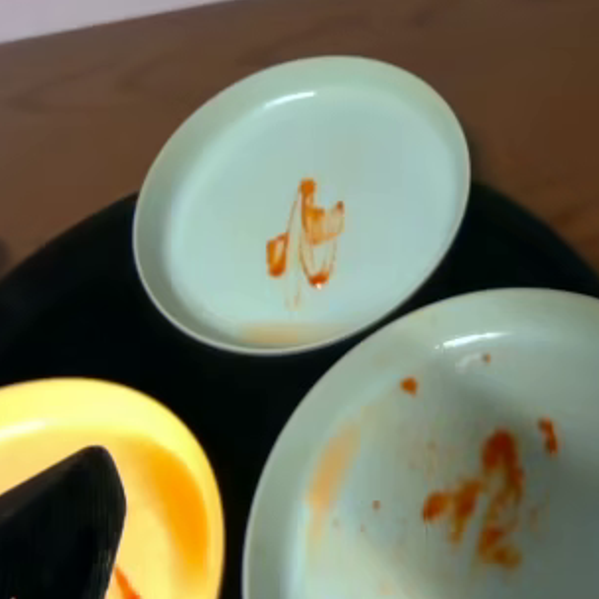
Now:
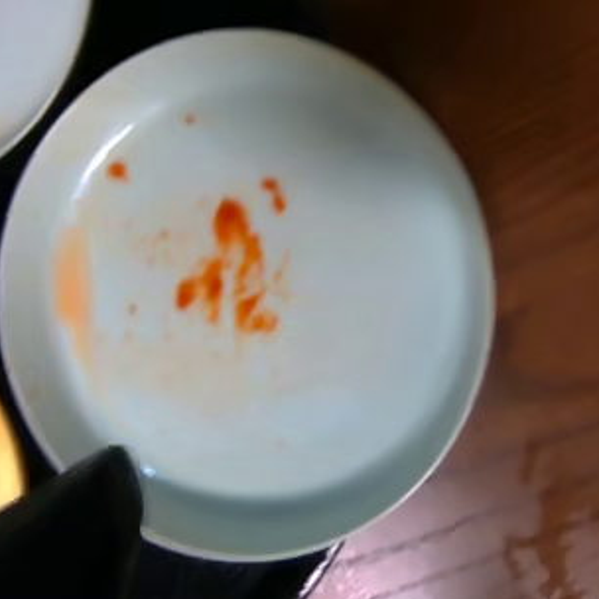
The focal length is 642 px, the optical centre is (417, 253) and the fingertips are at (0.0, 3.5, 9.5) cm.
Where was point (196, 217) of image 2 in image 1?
[467, 438]
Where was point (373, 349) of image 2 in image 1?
out of view
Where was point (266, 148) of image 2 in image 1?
[554, 394]
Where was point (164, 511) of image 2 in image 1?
out of view
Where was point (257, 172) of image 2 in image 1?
[536, 412]
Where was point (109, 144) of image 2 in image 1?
[410, 362]
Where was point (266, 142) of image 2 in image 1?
[555, 389]
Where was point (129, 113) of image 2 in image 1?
[438, 340]
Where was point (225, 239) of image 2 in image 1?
[490, 465]
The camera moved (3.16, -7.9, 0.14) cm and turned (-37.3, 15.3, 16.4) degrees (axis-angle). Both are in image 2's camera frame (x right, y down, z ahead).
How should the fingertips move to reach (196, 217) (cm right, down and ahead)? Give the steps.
Match in image 1: (467, 438)
Lens distortion: small
Corrected for the turn = (467, 438) rotated by (37.3, -15.3, -16.4) degrees = (278, 10)
Shift in y = 10 - 217 = -207 px
Pixels from centre = 10 - 253 = -243 px
Depth = (focal length * move down - pixels from centre * move ahead) / shift = (642 * (-7.9) - (-243) * 0.14) / (-207) = (-5071.8 - (-34.02)) / (-207) = -5037.78 / (-207) = 24.3 cm
Right of the camera = (x - centre x) * depth / focal length = (196 - 417) * 24.3 / 642 = -8.4 cm
Down from the camera = (y - centre y) * depth / focal length = (217 - 253) * 24.3 / 642 = -1.4 cm
From the fingertips = (right, down, depth) - fingertips = (-8.4, -1.4, 24.3) - (0.0, 3.5, 9.5) = (-8.4, -4.9, 14.8) cm
Between the fingers? no
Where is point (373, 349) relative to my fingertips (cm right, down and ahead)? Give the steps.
Match in image 1: out of view, so can't triangulate
Depth by eye: about 23.6 cm
Right of the camera = (x - centre x) * depth / focal length = (373 - 417) * 23.6 / 642 = -1.6 cm
Down from the camera = (y - centre y) * depth / focal length = (349 - 253) * 23.6 / 642 = 3.5 cm
From the fingertips = (right, down, depth) - fingertips = (-1.6, 3.5, 23.6) - (0.0, 3.5, 9.5) = (-1.6, 0.0, 14.1) cm
Between the fingers? no
